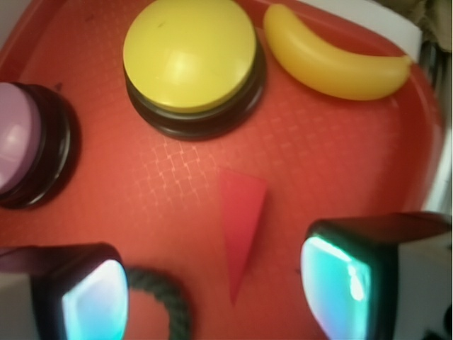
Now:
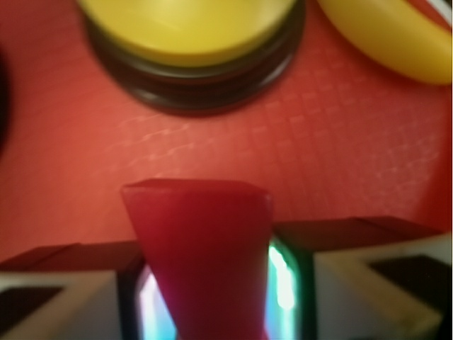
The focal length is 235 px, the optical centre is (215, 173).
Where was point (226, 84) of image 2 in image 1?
[215, 120]
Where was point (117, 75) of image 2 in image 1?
[149, 119]
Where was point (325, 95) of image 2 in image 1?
[286, 119]
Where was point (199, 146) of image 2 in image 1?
[203, 160]
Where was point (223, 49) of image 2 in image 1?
[209, 102]
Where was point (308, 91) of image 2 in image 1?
[274, 117]
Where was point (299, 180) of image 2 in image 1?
[273, 178]
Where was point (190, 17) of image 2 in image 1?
[189, 87]
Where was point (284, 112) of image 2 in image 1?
[259, 133]
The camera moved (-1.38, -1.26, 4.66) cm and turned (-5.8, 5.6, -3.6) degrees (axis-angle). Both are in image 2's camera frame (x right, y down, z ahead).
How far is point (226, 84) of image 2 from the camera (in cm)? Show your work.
Same point in image 1: (215, 120)
Lens distortion: small
Corrected for the turn = (215, 120) rotated by (5.8, -5.6, 3.6) degrees = (196, 93)
Disparity in x = 196 − 226 = -30 px
Pixels from centre = 196 − 215 = -19 px
Depth = (focal length × move right − pixels from centre × move ahead) / disparity = (235 × (-1.38) − (-19) × 4.66) / (-30) = (-324.3 − (-88.54)) / (-30) = -235.76 / (-30) = 7.9 cm
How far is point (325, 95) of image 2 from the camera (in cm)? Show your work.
Same point in image 1: (286, 119)
Lens distortion: small
Corrected for the turn = (286, 119) rotated by (5.8, -5.6, 3.6) degrees = (267, 99)
Disparity in x = 267 − 325 = -58 px
Pixels from centre = 267 − 215 = 52 px
Depth = (focal length × move right − pixels from centre × move ahead) / disparity = (235 × (-1.38) − 52 × 4.66) / (-58) = (-324.3 − 242.32) / (-58) = -566.62 / (-58) = 9.8 cm
